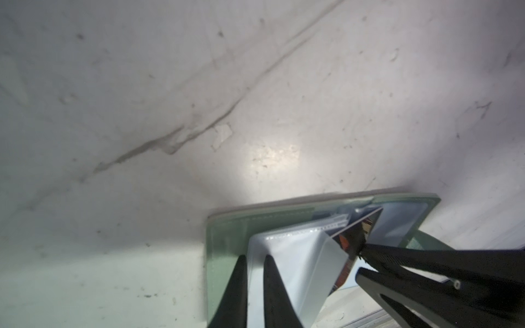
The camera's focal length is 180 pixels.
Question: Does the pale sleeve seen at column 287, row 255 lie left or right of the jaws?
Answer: right

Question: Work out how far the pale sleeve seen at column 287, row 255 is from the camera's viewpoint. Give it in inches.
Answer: 4.5 inches

